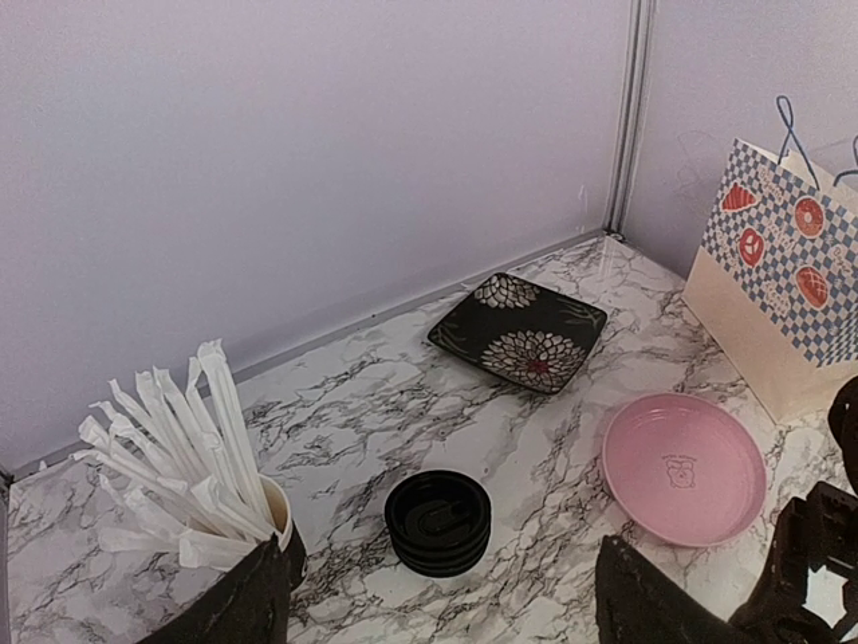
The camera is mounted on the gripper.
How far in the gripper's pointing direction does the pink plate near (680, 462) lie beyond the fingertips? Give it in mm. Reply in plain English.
It's 279 millimetres.

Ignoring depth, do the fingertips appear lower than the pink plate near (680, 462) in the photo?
Yes.

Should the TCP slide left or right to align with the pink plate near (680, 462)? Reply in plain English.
Right.

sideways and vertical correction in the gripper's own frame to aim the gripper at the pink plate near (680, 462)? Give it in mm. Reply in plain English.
You'd move 269 millimetres right and 229 millimetres down.

